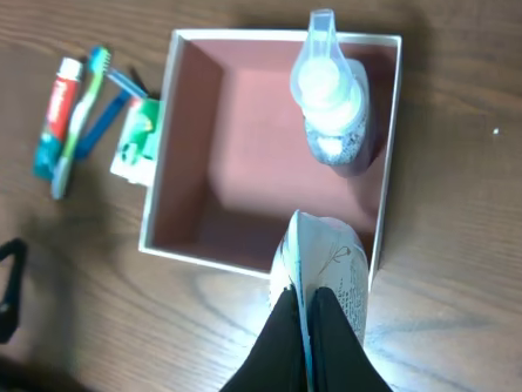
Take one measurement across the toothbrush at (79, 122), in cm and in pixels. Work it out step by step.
Physical size: about 18.6 cm
Edges: (56, 198), (103, 47)
Size in pixels = sqrt((103 - 56)^2 + (198 - 47)^2) = 158 px
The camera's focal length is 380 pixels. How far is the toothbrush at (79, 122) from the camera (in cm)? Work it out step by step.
Distance = focal length * physical size / size in pixels = 380 * 18.6 / 158 = 44.7 cm
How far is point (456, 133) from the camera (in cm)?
34.9
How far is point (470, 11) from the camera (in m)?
0.354
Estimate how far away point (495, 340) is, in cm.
32.8
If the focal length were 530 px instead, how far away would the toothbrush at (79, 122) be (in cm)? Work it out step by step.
Distance = focal length * physical size / size in pixels = 530 * 18.6 / 158 = 62.4 cm
